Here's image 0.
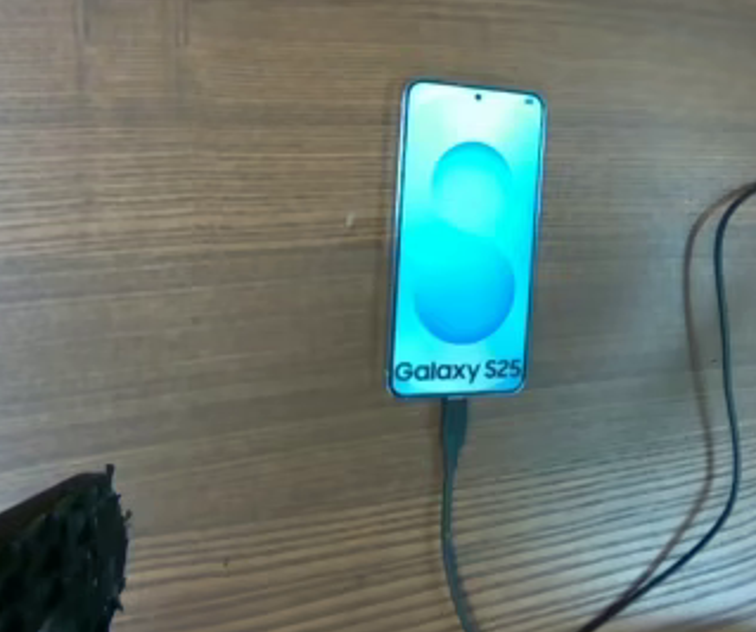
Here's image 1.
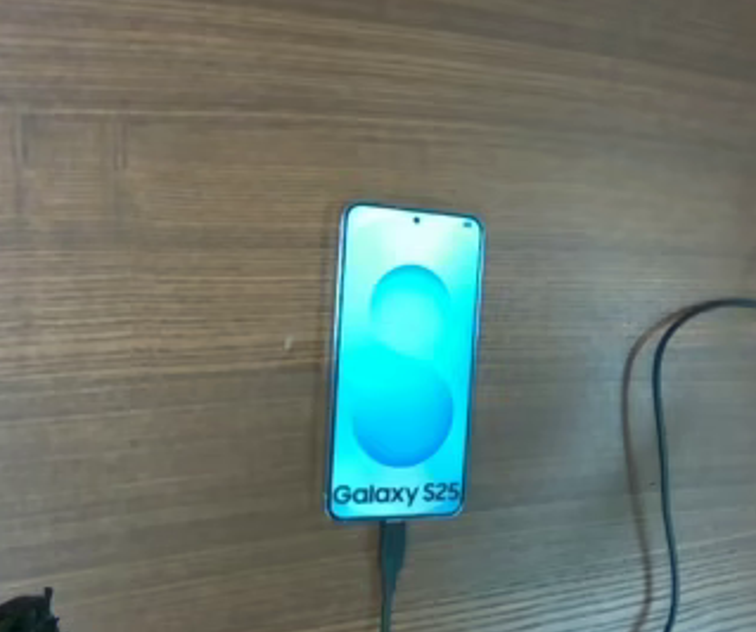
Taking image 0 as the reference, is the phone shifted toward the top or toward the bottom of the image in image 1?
toward the bottom
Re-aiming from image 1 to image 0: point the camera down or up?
down
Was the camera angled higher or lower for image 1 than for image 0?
higher
